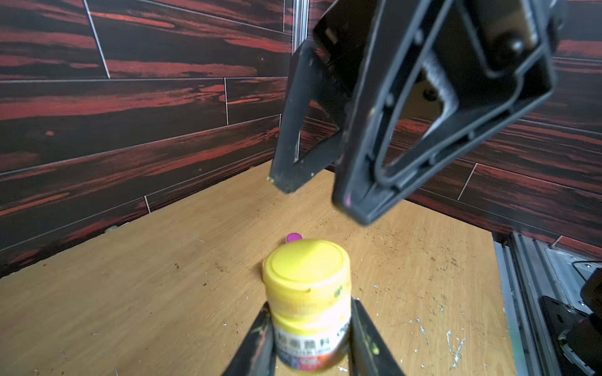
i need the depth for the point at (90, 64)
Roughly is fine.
13 inches
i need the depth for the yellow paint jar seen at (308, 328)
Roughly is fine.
3 inches
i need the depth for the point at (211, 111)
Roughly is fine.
20 inches
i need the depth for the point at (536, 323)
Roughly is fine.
14 inches
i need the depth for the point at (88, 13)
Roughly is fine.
12 inches
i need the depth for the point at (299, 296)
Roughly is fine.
3 inches
